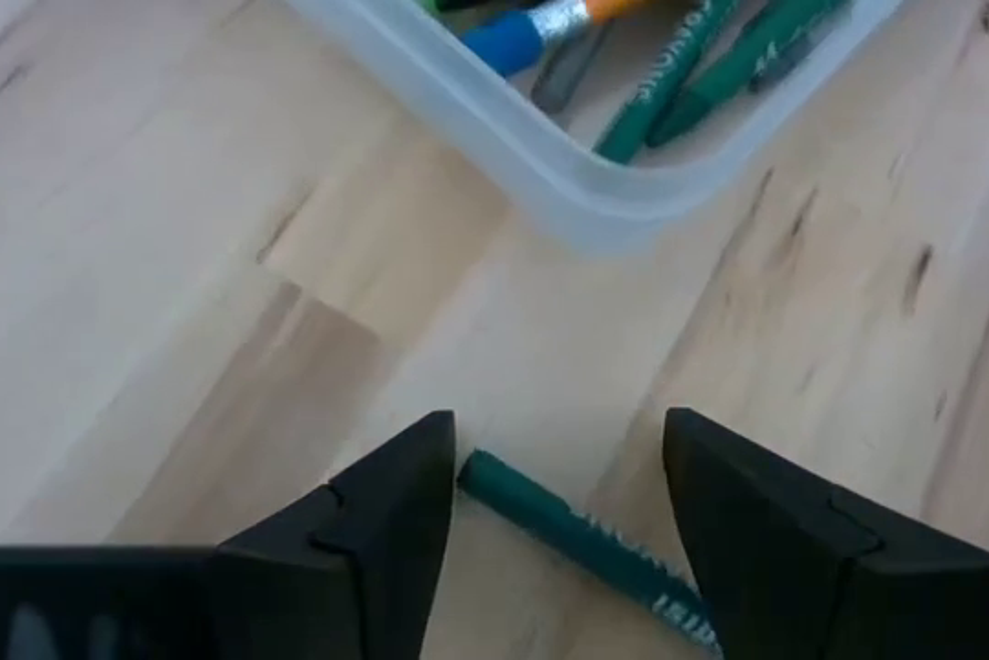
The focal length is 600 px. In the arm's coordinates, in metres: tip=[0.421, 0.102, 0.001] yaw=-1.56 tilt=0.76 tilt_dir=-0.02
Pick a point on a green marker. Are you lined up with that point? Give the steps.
Green marker: pixel (588, 538)
Going straight down, the gripper lands at: (563, 444)
Error right in the image ≈ 0.004 m
Error up in the image ≈ -0.017 m
Image right, in the arm's axes = (cos(yaw), sin(yaw)) = (cos(-1.56), sin(-1.56)) = (0.011, -1.000)
Image up, in the arm's axes = (-sin(yaw), cos(yaw)) = (1.000, 0.011)
Move = error right · image right + error up · image up = 0.004 · (0.011, -1.000) + (-0.017) · (1.000, 0.011) = (-0.017, -0.004) m
Goal = tip + move = (0.421, 0.102) + (-0.017, -0.004) = (0.404, 0.098) m
Distance to move = √((-0.017)² + (-0.004)²) = 0.017 m
Lined up (within 0.02 m)? 0.017 < 0.02, so yes
